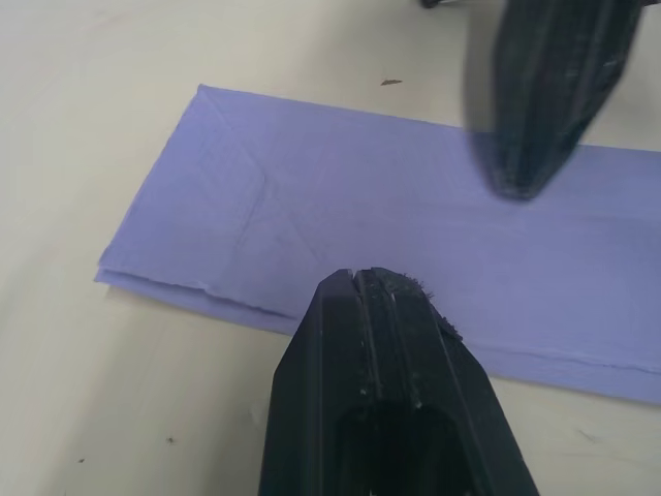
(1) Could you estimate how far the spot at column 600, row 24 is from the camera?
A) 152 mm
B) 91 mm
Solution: B
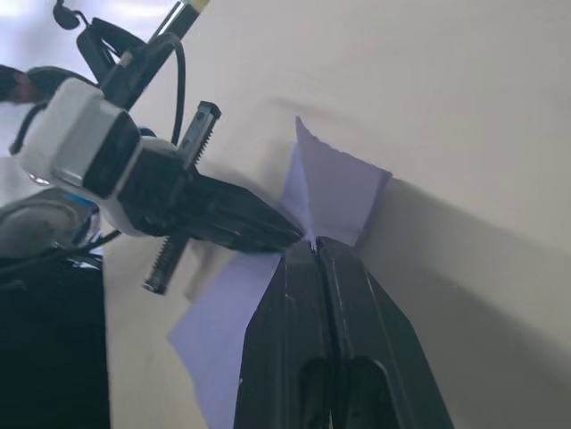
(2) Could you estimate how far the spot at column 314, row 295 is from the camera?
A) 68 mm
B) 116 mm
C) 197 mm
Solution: A
